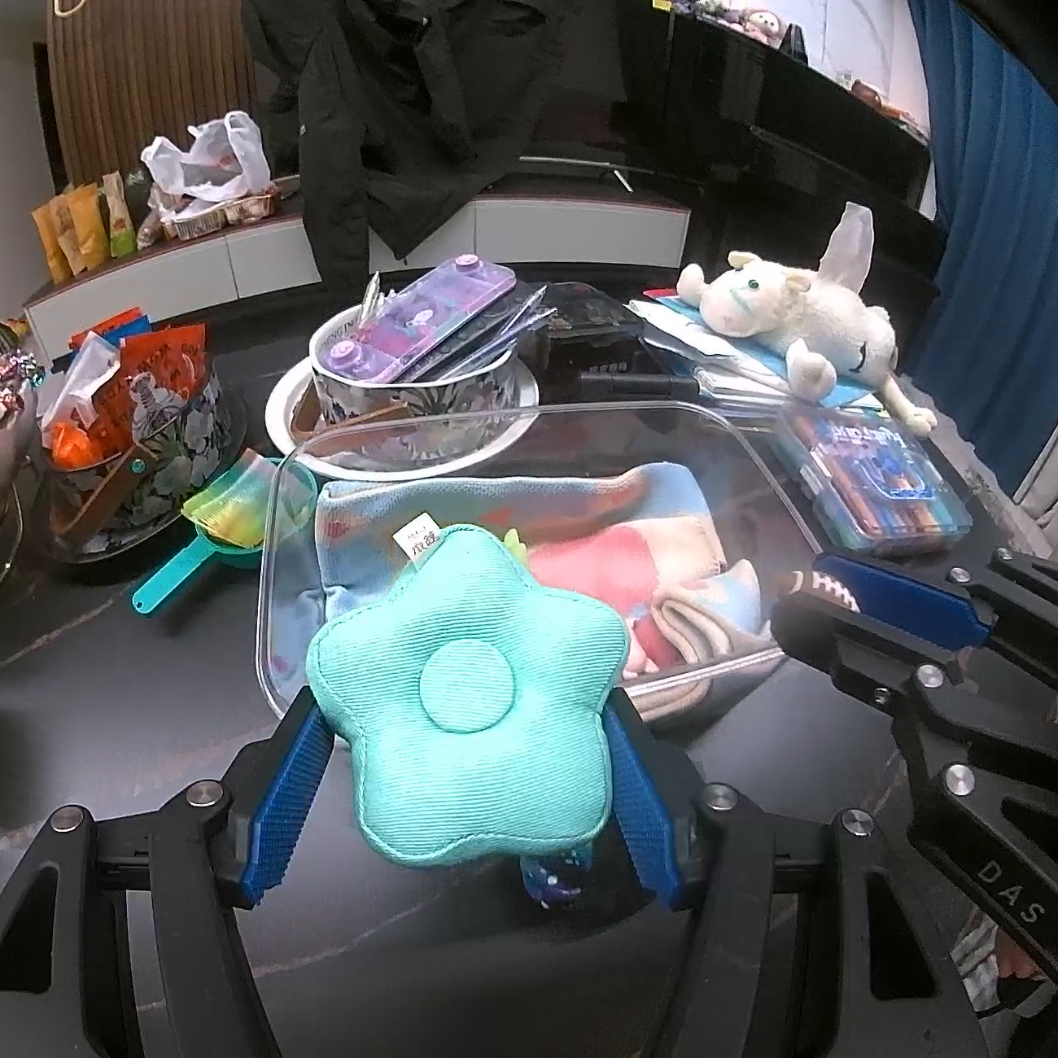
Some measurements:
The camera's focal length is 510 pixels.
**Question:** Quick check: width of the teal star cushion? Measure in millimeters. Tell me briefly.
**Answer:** About 68 mm across.

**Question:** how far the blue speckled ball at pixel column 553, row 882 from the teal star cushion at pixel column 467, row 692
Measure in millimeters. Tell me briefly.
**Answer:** 99 mm or so.

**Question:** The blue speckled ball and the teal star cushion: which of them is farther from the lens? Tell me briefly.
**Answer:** Farther: the blue speckled ball

